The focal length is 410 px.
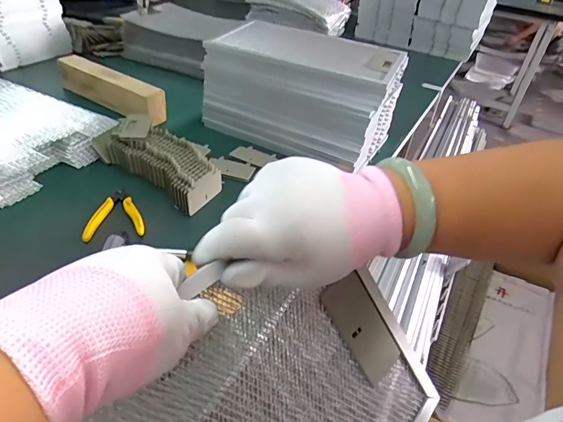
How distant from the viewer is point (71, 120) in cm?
68.5

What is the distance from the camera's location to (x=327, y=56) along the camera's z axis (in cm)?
83.7

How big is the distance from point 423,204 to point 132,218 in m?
0.44

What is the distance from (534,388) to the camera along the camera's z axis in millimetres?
780

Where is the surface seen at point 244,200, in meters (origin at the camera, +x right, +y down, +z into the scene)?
(-0.024, -0.007, 0.267)

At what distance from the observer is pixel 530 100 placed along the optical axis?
2.49m

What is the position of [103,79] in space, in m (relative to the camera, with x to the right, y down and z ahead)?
(-0.359, -0.265, 0.821)

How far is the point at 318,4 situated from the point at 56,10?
813 mm

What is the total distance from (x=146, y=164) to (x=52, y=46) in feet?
2.05

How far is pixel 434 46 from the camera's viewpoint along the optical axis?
1393mm

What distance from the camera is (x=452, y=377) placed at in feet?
2.61

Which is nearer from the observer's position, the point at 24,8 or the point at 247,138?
the point at 247,138

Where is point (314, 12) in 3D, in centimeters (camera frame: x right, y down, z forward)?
(11.0, -66.3, 136.3)

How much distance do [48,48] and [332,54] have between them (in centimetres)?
71.9

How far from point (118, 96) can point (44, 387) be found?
797 millimetres

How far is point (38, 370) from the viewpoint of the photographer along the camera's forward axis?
0.13 meters

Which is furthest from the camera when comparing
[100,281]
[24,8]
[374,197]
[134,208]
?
[24,8]

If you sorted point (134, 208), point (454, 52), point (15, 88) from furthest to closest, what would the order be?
1. point (454, 52)
2. point (15, 88)
3. point (134, 208)

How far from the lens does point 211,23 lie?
1.23 metres

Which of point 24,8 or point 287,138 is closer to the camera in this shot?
point 287,138

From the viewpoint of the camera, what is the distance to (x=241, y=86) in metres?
0.75

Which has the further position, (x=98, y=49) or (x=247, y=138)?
(x=98, y=49)

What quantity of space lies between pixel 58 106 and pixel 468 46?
1297 mm
